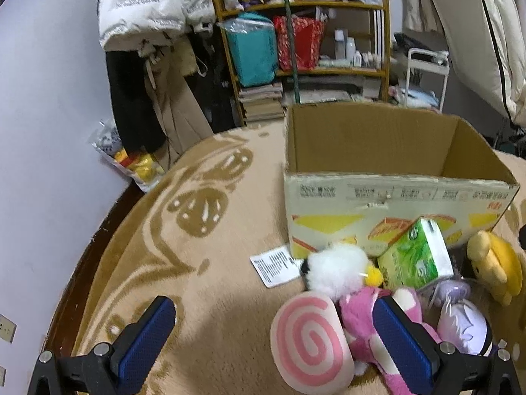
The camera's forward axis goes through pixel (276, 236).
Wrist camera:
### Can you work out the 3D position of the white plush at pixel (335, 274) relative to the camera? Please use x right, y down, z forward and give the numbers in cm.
(5.1, 3.6, 18.7)

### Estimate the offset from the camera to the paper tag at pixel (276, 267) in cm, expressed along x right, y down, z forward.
(0.3, 3.9, 24.3)

